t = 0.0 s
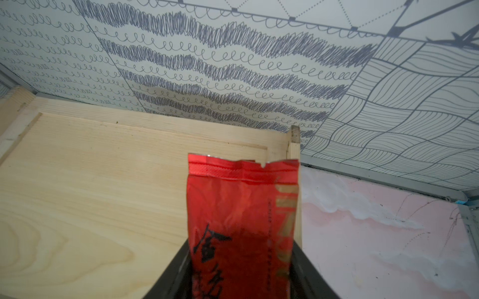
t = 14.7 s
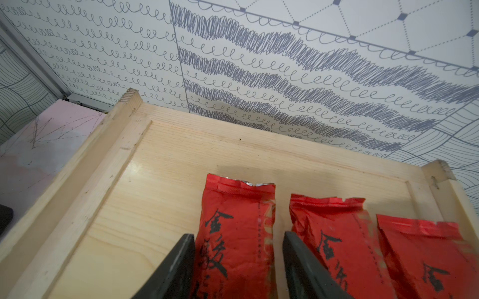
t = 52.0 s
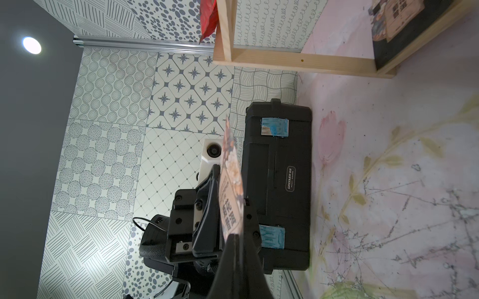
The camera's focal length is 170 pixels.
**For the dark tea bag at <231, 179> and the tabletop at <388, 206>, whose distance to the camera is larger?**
the tabletop

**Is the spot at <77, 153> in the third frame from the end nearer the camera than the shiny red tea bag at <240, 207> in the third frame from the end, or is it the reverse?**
the shiny red tea bag at <240, 207> in the third frame from the end

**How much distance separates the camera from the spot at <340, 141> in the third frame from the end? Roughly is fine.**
approx. 34 centimetres

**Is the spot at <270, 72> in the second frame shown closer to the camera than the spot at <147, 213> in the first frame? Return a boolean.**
false

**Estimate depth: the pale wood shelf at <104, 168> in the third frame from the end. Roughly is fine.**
approx. 16 centimetres

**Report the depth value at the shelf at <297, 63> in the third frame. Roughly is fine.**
approx. 21 centimetres

